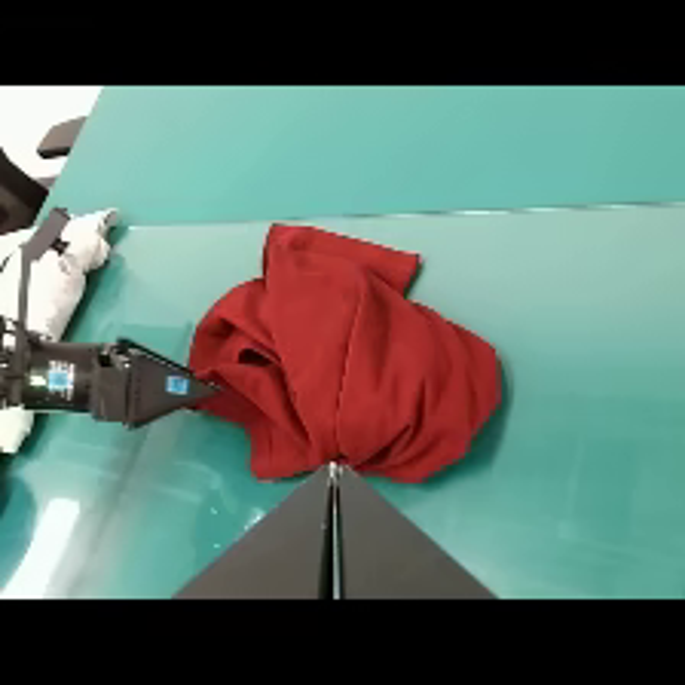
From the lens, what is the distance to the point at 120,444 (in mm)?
746

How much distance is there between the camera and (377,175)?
75.5cm

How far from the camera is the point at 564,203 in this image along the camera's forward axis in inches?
24.58

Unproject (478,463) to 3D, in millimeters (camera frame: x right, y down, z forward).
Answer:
(141, 64, 544)

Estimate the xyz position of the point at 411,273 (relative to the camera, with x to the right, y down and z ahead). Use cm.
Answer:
(10.6, -9.9, 65.0)

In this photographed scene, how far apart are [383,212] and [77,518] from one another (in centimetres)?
44.7

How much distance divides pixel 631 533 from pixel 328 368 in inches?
9.59

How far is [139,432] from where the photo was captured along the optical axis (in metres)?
0.742

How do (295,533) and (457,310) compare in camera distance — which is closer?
(295,533)

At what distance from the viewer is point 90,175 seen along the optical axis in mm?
1052

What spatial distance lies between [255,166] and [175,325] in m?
0.232

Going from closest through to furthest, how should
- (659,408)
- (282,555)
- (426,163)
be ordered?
(282,555) → (659,408) → (426,163)

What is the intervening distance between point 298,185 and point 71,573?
48.7 centimetres

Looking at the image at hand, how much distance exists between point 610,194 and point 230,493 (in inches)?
16.76

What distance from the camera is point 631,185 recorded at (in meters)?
0.600

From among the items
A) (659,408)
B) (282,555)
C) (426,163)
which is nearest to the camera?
(282,555)

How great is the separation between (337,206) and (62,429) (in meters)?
0.400

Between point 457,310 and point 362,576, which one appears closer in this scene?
point 362,576

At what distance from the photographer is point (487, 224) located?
2.137ft

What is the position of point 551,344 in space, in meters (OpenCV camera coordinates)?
(0.204, -0.029, 0.562)

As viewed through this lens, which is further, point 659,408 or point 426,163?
point 426,163

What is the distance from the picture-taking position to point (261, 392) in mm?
600

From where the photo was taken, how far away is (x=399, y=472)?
54.0cm
